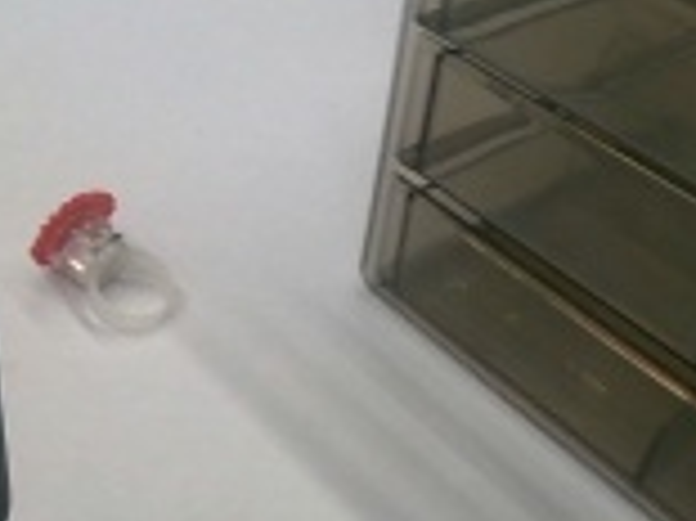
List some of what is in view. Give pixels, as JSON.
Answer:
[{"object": "ring", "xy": [110, 267]}]

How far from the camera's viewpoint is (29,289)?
0.224 meters

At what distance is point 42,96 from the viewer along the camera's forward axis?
0.286 m

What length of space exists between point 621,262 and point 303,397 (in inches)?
2.88

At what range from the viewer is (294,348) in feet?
0.724

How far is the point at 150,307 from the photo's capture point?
0.225m

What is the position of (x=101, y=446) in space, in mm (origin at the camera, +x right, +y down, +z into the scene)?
(-49, 37, 193)

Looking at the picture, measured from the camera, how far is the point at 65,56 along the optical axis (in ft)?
1.002

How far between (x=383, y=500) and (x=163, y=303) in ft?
0.233

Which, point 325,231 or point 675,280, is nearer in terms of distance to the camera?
point 675,280

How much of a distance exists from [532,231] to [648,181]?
0.099ft

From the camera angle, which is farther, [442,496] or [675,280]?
[442,496]

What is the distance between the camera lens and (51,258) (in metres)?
0.222

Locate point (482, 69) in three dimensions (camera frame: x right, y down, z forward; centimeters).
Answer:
(2.6, -3.6, 18.8)

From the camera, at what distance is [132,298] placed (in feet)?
0.743

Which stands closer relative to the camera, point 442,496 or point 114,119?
point 442,496

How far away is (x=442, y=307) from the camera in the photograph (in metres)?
0.222

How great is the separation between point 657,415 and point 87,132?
0.172 metres
